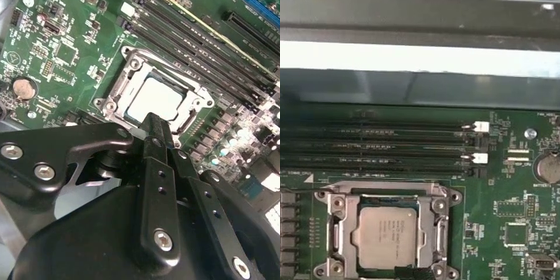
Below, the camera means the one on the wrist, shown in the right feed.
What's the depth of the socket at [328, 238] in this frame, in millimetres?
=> 222
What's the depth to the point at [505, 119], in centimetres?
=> 24.4
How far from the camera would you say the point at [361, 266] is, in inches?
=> 8.8
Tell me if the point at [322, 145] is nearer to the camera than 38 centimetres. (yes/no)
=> Yes
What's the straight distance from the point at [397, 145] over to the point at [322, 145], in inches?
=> 2.1
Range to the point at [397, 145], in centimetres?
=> 23.4
